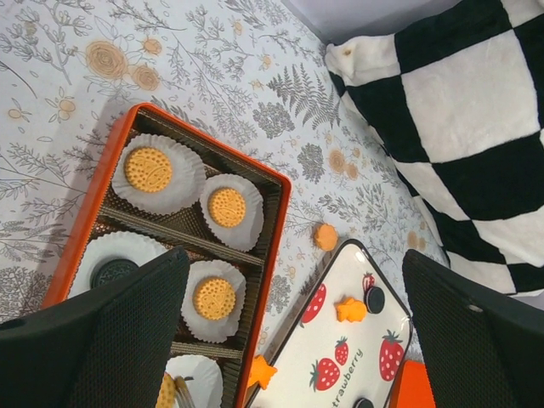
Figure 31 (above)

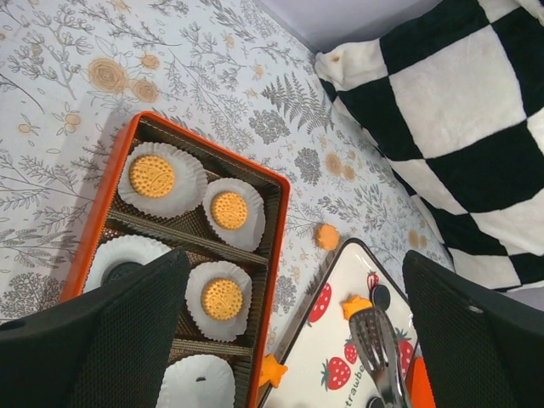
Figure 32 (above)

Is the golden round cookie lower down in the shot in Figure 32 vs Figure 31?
Yes.

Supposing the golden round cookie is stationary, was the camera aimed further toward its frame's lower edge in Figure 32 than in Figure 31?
No.

